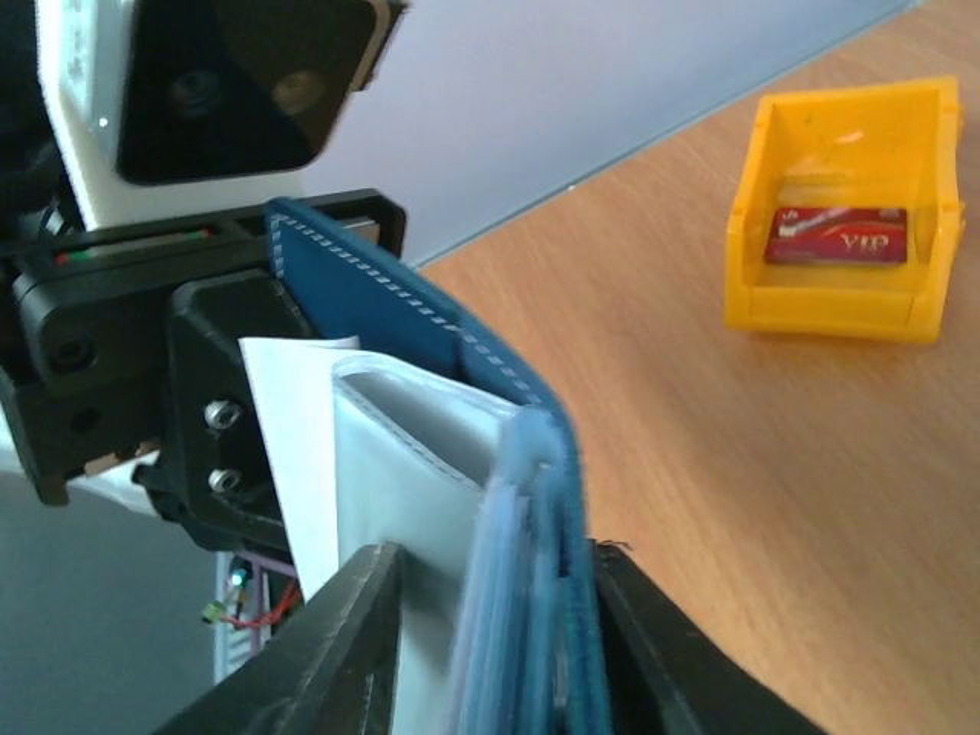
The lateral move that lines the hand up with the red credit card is 25 cm to the right.
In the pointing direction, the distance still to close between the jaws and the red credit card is 37 cm.
